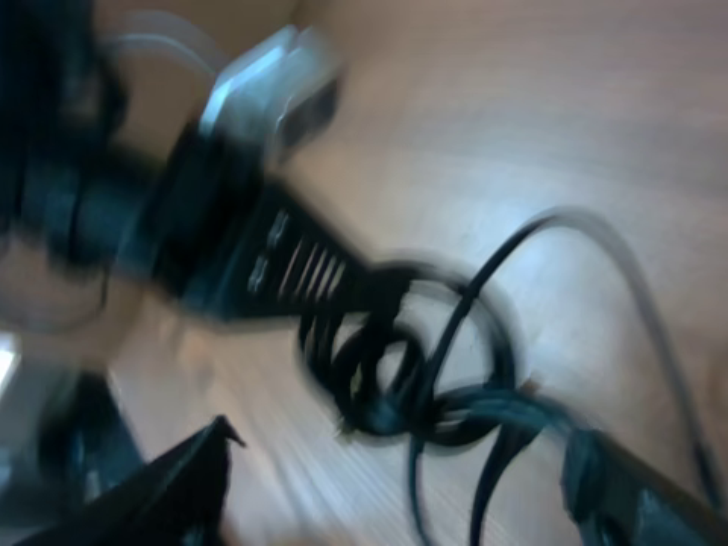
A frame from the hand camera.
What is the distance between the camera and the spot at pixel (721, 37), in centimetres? 35.5 centimetres
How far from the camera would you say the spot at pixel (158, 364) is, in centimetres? 80.6 centimetres
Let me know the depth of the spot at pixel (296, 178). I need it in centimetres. 71.1 centimetres
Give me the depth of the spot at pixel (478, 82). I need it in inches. 20.5 inches
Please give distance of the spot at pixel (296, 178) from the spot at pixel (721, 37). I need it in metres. 0.516 metres
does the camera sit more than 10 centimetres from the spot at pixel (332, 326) Yep
